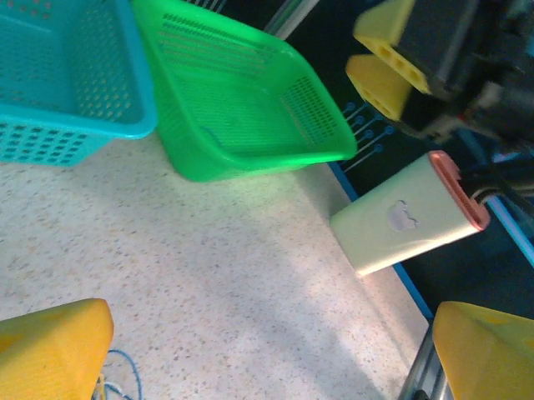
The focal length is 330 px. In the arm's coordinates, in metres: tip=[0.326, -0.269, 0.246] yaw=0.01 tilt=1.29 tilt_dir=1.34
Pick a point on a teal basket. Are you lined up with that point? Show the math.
Teal basket: pixel (77, 83)
Going straight down, the gripper lands: below the picture
Error right in the picture ≈ -0.111 m
Error up in the picture ≈ 0.290 m
Picture right, in the arm's axes = (cos(yaw), sin(yaw)) = (cos(0.01), sin(0.01)) = (1.000, 0.010)
Picture up, in the arm's axes = (-sin(yaw), cos(yaw)) = (-0.010, 1.000)
Move = error right * picture right + error up * picture up = -0.111 * (1.000, 0.010) + 0.290 * (-0.010, 1.000) = (-0.114, 0.289) m
Target = tip + move = (0.326, -0.269) + (-0.114, 0.289) = (0.212, 0.020) m
Length of the move = sqrt((-0.114)^2 + 0.289^2) = 0.311 m
Lined up (within 0.02 m)? 0.311 >= 0.02, so no
